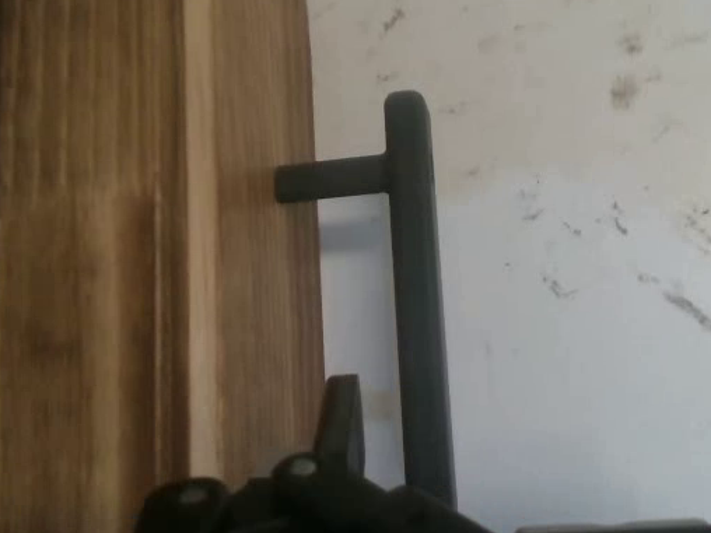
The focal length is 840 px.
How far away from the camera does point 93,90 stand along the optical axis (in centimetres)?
24.3

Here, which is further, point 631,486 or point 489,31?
point 489,31

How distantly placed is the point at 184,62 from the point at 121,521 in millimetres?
129

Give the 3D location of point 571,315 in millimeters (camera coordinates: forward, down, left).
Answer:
(333, 19, -86)

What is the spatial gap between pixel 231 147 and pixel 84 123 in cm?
4.4

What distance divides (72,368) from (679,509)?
8.70 inches

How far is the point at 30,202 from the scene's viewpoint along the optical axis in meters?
0.241

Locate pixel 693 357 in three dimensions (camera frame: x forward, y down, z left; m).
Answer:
(0.320, 0.035, -0.128)

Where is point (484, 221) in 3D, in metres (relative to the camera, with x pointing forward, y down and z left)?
(0.347, -0.019, -0.054)

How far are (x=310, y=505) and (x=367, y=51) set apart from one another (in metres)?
0.285

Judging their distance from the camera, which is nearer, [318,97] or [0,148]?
[0,148]

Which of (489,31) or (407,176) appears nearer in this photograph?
(407,176)

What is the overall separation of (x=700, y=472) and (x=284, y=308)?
6.51 inches

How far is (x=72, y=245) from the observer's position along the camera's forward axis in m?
0.236

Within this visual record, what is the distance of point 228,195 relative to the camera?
10.21 inches

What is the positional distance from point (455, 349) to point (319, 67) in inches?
5.47

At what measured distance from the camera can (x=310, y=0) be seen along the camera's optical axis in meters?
0.382

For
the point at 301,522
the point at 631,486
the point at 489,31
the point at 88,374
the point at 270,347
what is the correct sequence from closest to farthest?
the point at 301,522
the point at 88,374
the point at 270,347
the point at 631,486
the point at 489,31

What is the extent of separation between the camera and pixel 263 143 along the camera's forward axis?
0.295 m

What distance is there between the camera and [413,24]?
1.209 ft

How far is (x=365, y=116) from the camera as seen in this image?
367 mm

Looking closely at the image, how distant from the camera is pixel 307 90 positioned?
0.362 m

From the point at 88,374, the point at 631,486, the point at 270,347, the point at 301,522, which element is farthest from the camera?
the point at 631,486
